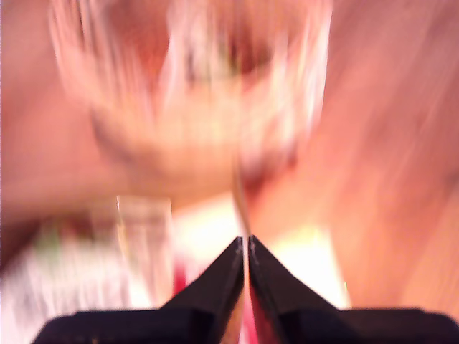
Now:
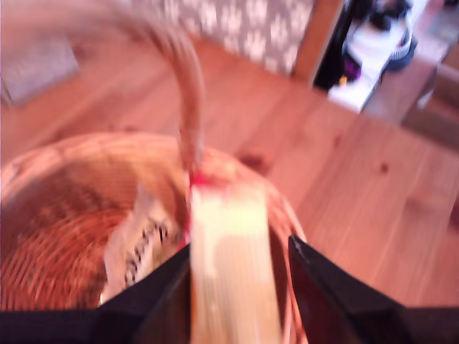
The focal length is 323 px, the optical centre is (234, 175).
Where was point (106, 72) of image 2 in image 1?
out of view
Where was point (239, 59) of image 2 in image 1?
out of view
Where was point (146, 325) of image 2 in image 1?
on the gripper
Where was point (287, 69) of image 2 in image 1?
out of view
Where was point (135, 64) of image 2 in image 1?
out of view
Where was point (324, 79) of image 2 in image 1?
out of view
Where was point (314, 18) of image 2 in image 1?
out of view
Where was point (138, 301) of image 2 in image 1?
on the gripper
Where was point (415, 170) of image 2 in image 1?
out of view
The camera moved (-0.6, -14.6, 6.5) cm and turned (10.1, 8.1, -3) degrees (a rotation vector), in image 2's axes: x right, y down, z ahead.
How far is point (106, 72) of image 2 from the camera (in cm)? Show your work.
Match in image 1: out of view, so can't triangulate
Depth by eye ≈ 42.5 cm
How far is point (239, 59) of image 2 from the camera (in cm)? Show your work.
Match in image 1: out of view, so can't triangulate
Depth by eye ≈ 45.2 cm
